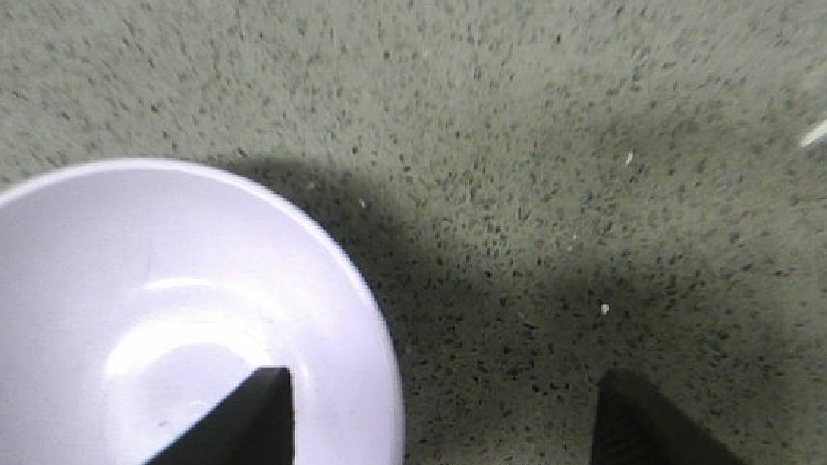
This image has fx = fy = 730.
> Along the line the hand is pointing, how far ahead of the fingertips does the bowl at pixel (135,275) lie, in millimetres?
Roughly 98 mm
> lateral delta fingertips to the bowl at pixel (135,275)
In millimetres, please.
92 mm left
